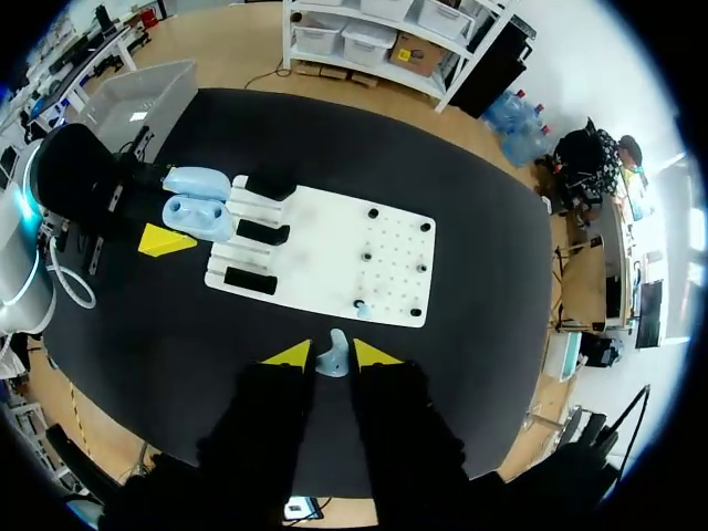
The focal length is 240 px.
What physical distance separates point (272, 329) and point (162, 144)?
1.203 feet

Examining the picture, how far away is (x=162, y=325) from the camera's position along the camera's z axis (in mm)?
246

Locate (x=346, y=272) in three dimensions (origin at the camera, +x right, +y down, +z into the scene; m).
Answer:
(0.008, 0.018, 0.295)

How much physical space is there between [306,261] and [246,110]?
29.0cm

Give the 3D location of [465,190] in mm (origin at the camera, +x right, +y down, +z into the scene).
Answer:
(220, -119, 359)

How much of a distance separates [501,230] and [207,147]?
0.532 m

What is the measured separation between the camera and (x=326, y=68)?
1232 millimetres

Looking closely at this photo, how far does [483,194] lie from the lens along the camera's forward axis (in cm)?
36.7

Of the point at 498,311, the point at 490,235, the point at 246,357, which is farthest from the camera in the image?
the point at 490,235

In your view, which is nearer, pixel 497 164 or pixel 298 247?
pixel 298 247

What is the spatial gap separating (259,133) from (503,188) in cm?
47.3

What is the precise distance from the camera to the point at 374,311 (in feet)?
0.958

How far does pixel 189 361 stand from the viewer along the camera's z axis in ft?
0.809

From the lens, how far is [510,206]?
1.236 ft

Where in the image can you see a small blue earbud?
(331, 358)

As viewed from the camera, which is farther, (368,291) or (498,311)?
(498,311)

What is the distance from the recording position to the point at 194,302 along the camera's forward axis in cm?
26.1

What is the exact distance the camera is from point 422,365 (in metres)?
0.297
